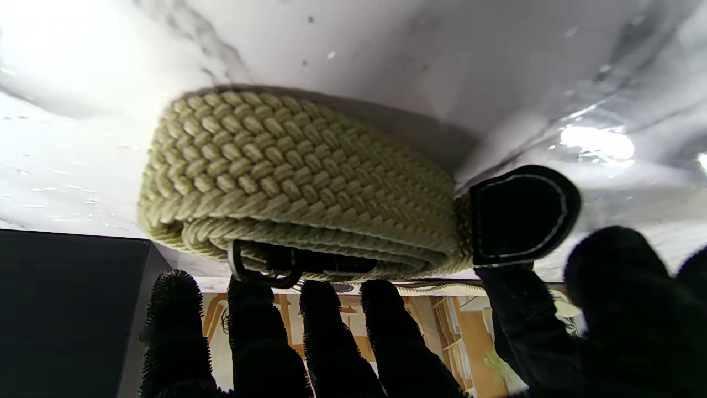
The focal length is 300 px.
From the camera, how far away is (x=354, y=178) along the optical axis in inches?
2.67

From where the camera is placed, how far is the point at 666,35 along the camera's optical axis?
6.2 centimetres

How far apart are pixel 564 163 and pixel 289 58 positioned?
108 millimetres

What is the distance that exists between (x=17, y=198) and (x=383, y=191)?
0.166m

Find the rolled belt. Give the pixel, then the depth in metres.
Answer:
[298, 182], 0.063 metres

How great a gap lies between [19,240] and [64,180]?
9.5 centimetres

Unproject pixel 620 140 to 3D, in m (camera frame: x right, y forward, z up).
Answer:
(0.091, 0.099, 0.021)

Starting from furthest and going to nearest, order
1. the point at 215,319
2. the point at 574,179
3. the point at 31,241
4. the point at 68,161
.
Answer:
1. the point at 215,319
2. the point at 31,241
3. the point at 574,179
4. the point at 68,161

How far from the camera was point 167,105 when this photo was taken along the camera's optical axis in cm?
7.9

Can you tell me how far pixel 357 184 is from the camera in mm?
68

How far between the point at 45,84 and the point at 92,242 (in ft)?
0.481

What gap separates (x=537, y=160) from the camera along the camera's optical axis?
4.34 inches

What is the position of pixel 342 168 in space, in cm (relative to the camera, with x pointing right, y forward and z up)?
(-0.1, 6.7, 0.8)

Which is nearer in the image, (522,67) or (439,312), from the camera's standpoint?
(522,67)

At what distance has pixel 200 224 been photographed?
0.225 feet

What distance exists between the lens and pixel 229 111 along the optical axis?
6.5cm

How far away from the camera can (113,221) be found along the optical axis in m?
0.162

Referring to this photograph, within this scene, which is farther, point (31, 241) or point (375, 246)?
point (31, 241)
